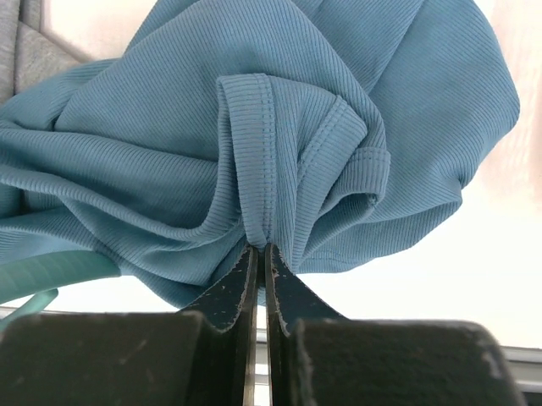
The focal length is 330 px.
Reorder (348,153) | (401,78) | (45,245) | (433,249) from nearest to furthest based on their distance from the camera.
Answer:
(348,153) < (401,78) < (45,245) < (433,249)

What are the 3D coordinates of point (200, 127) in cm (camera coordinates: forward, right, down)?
(14.7, -3.1, -3.5)

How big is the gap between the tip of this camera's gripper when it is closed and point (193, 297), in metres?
0.047

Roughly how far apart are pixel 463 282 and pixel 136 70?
0.777 ft

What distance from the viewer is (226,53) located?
13.9 centimetres

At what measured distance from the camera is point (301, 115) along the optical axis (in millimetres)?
138

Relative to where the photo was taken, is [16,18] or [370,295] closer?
[16,18]

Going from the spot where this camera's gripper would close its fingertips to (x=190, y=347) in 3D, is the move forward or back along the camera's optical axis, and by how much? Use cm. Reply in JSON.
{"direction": "back", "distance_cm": 11.6}

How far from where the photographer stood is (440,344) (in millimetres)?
32

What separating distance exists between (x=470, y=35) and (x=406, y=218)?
0.095m

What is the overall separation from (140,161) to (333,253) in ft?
0.409

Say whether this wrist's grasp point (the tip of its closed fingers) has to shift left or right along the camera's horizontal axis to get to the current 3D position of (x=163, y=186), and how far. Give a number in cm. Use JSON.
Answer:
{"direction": "left", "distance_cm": 4.5}

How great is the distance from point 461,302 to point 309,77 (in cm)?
19.2

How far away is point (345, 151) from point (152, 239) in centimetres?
9.7

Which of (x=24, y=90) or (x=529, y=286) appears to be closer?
(x=24, y=90)

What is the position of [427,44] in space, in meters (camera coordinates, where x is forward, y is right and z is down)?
(0.161, 0.077, -0.079)

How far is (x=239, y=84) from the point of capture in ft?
0.439

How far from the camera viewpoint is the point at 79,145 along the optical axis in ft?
0.482

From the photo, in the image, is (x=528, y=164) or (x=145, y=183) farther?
(x=528, y=164)

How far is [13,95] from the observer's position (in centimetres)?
17.0

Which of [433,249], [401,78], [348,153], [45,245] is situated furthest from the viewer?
[433,249]

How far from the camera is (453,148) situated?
0.159m

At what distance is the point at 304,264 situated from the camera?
21.2cm

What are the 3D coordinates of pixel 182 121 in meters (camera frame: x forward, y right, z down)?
(0.146, -0.039, -0.037)

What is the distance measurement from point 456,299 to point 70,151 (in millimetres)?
253

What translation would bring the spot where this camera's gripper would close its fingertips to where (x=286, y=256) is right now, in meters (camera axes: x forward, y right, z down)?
(-0.006, 0.010, 0.002)

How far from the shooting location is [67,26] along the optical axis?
17.4cm
